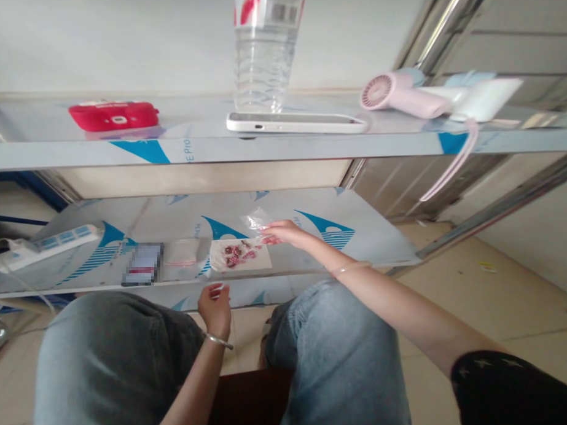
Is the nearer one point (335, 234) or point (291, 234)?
point (291, 234)

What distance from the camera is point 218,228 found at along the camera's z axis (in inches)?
25.06

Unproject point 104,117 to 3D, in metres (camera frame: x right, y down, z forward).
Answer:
(-0.190, -0.136, 0.178)

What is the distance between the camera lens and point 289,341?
1.199ft

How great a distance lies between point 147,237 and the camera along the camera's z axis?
1.838 feet

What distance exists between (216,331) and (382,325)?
0.237 meters

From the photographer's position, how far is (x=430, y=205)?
1521 millimetres

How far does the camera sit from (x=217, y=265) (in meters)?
0.521

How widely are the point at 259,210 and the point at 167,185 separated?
0.517 m

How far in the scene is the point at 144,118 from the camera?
0.205m

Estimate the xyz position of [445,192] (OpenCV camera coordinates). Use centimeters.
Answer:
(95.5, -15.8, 140.3)

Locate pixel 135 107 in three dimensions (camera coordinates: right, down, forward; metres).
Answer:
(-0.165, -0.158, 0.194)

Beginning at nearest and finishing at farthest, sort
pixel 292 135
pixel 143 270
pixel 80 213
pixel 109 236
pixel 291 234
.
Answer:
pixel 292 135, pixel 291 234, pixel 143 270, pixel 109 236, pixel 80 213

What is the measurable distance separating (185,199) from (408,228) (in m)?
1.571

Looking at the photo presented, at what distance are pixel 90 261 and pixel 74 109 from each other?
0.544 meters

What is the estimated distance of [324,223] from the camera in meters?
0.718

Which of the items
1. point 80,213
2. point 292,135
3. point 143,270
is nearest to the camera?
point 292,135

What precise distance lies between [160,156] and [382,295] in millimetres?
340

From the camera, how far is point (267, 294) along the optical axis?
2.856ft

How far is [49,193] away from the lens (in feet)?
1.911

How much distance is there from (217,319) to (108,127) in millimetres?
397

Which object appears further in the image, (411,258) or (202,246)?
(411,258)

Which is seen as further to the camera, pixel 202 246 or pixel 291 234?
pixel 202 246
